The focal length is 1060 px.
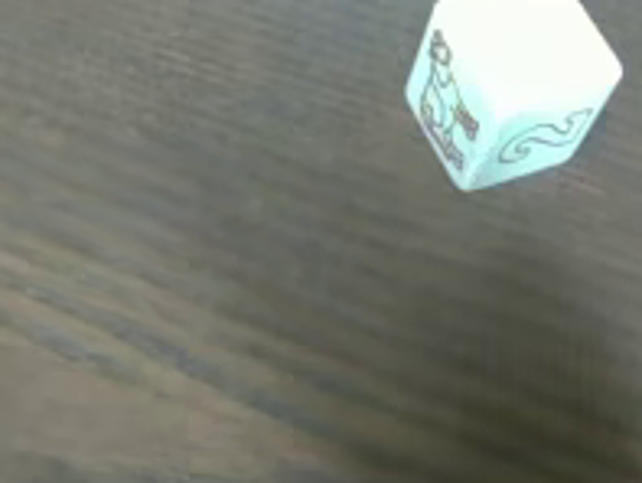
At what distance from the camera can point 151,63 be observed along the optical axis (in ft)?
0.791

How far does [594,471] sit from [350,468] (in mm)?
48

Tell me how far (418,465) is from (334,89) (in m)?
0.089

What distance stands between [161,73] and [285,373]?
0.253ft

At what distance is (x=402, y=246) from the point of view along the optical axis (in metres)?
0.227

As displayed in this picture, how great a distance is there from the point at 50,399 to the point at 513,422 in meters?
0.090

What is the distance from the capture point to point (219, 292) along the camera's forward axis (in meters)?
0.215

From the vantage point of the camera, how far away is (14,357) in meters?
0.201

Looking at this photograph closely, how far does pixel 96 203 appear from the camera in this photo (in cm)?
22.1

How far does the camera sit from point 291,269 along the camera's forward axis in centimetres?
22.0

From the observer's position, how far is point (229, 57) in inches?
9.66

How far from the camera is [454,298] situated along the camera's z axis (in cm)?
22.3

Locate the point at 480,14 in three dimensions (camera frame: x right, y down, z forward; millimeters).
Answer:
(31, -45, 222)

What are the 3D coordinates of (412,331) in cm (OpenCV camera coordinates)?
(1.8, 1.9, 21.8)

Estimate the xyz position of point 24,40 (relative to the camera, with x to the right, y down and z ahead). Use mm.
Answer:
(-68, -46, 239)

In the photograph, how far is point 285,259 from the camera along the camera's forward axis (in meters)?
0.221
